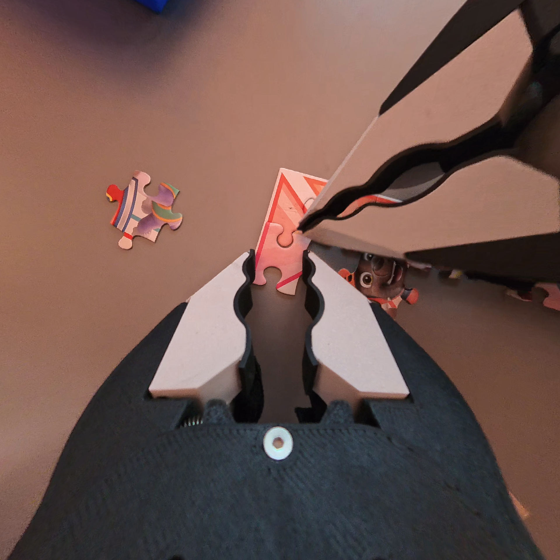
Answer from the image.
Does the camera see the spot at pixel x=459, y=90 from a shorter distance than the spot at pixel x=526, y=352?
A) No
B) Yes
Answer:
B)
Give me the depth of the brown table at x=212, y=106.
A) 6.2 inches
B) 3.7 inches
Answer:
A)
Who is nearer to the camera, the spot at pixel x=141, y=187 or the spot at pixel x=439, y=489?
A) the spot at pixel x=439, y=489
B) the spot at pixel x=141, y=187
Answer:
A)
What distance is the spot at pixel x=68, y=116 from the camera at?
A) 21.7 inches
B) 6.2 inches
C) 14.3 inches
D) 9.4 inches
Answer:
B)
